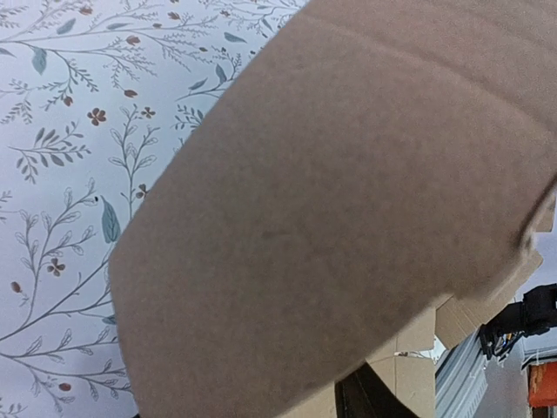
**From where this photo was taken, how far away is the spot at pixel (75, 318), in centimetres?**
15.4 cm

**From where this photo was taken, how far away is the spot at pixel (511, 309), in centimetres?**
43.2 cm

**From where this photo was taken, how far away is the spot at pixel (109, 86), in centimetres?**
22.1 cm

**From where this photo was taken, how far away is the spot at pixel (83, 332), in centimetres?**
15.3 cm

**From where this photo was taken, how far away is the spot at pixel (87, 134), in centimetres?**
19.9 cm

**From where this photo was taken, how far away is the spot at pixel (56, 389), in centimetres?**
12.8 cm

